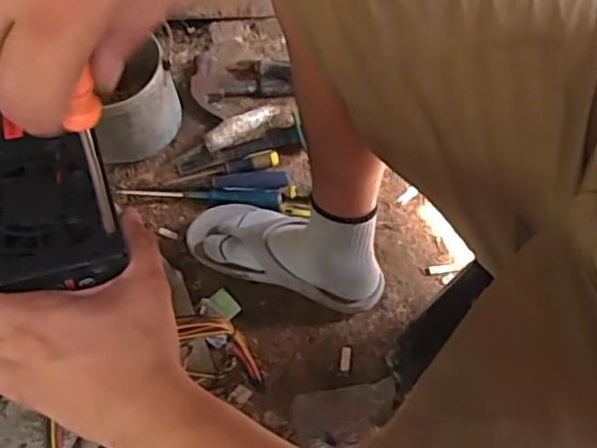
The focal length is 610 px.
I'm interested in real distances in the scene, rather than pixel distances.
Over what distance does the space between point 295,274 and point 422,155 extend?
0.36 metres

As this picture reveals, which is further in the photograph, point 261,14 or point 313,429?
point 261,14

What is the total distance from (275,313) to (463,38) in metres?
0.50

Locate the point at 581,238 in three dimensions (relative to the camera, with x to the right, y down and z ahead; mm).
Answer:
(161, 8, 358)

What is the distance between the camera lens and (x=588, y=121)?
0.40 metres

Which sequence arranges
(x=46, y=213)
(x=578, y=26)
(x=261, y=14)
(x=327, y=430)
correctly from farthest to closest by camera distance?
1. (x=261, y=14)
2. (x=327, y=430)
3. (x=578, y=26)
4. (x=46, y=213)

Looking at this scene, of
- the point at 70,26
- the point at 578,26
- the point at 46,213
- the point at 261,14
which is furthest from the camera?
the point at 261,14

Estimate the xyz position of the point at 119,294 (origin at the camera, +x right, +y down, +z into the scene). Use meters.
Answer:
(-0.096, 0.038, 0.325)

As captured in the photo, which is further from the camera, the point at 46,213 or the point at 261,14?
the point at 261,14

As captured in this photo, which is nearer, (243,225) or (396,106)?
(396,106)

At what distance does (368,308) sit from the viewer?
32.34 inches

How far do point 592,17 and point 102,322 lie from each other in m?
0.38

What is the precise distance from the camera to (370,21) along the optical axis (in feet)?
1.48

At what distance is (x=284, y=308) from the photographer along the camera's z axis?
0.85m

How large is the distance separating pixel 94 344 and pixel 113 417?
0.04m

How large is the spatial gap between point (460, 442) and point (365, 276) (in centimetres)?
44.1

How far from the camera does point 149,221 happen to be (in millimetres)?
893

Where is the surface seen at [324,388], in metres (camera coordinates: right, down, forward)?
(0.033, 0.209, 0.789)

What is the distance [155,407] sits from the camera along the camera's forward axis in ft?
0.97

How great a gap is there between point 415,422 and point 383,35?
0.27m

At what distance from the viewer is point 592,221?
35.2 centimetres

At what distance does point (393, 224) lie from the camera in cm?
90.4

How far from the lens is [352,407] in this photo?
774mm
